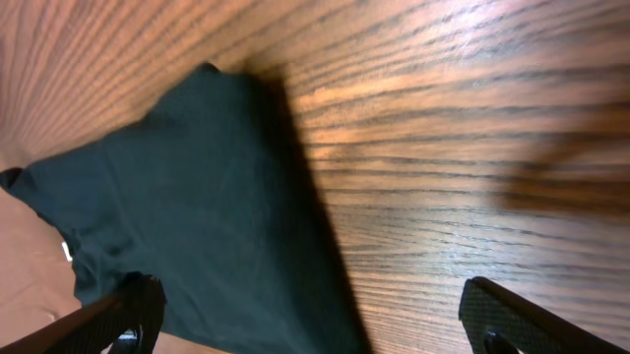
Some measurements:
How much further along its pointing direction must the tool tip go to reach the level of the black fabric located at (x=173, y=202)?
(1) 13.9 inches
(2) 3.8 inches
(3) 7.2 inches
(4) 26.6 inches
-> 2
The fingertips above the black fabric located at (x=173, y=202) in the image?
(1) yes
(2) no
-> 2
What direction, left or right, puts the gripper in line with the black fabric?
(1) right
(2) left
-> 2
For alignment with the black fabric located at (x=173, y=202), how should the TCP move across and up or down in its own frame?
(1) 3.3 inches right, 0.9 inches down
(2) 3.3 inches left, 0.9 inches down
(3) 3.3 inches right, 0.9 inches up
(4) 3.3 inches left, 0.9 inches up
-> 2
